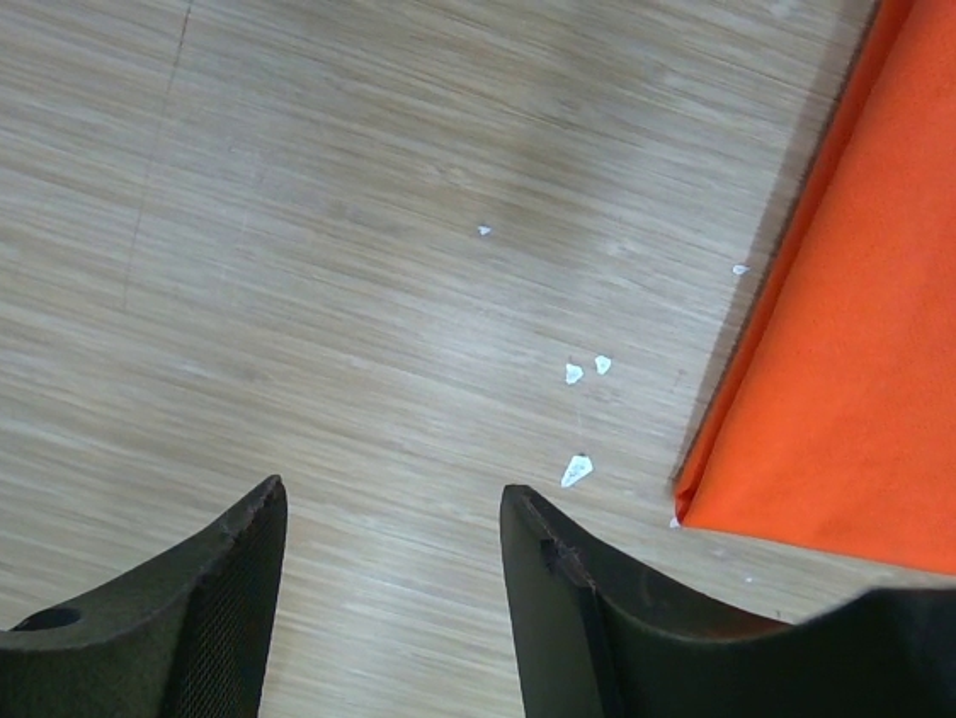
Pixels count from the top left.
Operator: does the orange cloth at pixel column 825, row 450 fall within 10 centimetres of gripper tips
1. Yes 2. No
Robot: 2
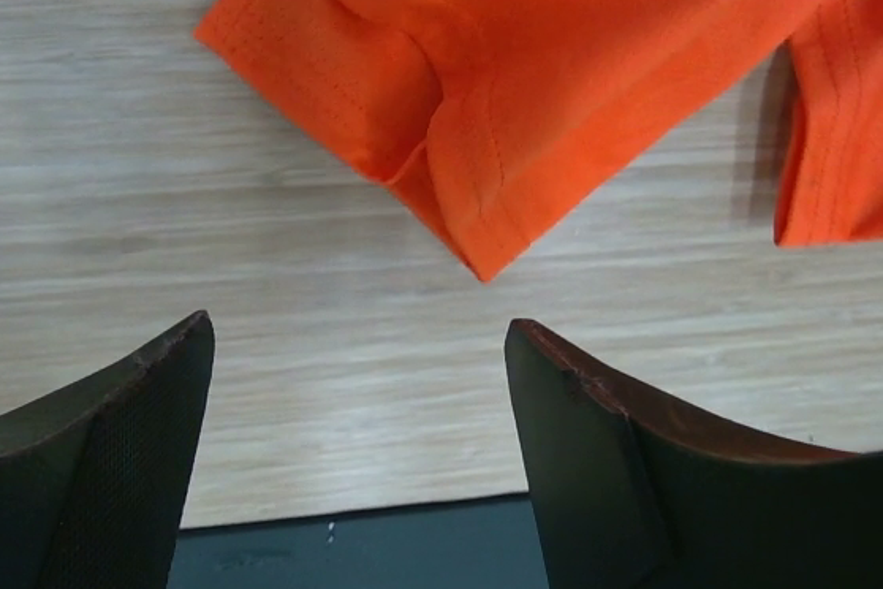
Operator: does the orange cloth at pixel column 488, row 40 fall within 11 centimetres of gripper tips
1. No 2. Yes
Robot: 2
